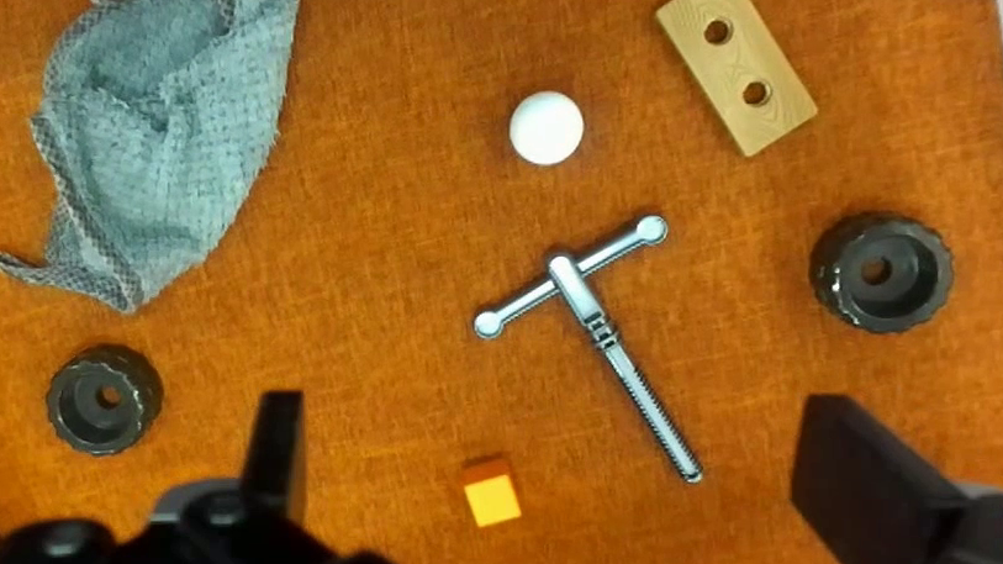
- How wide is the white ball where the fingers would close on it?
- ~1.4 inches
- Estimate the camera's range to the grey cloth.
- ~18.3 inches
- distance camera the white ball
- ~17.1 inches
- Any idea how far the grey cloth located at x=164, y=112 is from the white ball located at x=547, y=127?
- ~7.6 inches
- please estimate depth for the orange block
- ~19.5 inches
